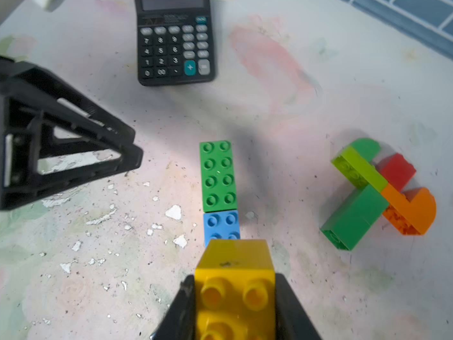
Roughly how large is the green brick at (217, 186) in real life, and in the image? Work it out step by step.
True size ≈ 6.4 cm
Edges: (214, 141), (220, 211)
Size in pixels = sqrt((220 - 214)^2 + (211 - 141)^2) = 70 px
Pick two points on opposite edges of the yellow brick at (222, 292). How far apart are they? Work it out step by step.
True size ≈ 3.0 cm
Edges: (195, 292), (274, 292)
Size in pixels = 274 - 195 = 79 px
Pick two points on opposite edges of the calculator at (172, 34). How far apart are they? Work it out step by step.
True size ≈ 12.1 cm
Edges: (137, 36), (212, 33)
Size in pixels = sqrt((212 - 137)^2 + (36 - 33)^2) = 75 px
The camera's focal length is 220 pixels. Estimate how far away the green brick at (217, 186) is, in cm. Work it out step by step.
Distance = focal length * true size / size in pixels = 220 * 6.4 / 70 = 20.1 cm
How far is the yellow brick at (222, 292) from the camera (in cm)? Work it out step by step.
Distance = focal length * true size / size in pixels = 220 * 3.0 / 79 = 8.4 cm
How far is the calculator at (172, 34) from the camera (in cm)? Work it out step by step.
Distance = focal length * true size / size in pixels = 220 * 12.1 / 75 = 35.5 cm
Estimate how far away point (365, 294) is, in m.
0.27
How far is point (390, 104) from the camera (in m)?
0.35
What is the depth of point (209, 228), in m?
0.19
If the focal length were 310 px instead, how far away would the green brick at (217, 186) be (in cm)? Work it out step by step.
Distance = focal length * true size / size in pixels = 310 * 6.4 / 70 = 28.3 cm
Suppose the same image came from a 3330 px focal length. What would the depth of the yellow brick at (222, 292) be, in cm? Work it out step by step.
Distance = focal length * true size / size in pixels = 3330 * 3.0 / 79 = 126.5 cm
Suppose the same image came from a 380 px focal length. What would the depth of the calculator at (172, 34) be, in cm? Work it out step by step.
Distance = focal length * true size / size in pixels = 380 * 12.1 / 75 = 61.3 cm
